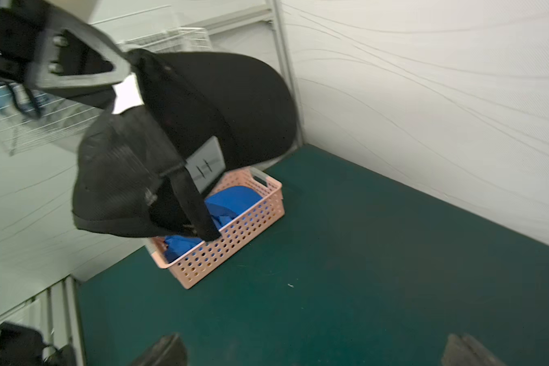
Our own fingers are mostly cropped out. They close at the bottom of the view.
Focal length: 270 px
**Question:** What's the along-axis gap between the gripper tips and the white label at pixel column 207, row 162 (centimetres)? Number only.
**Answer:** 16.9

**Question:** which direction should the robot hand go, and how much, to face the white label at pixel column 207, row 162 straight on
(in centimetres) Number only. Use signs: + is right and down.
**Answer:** [-9.5, -0.3]

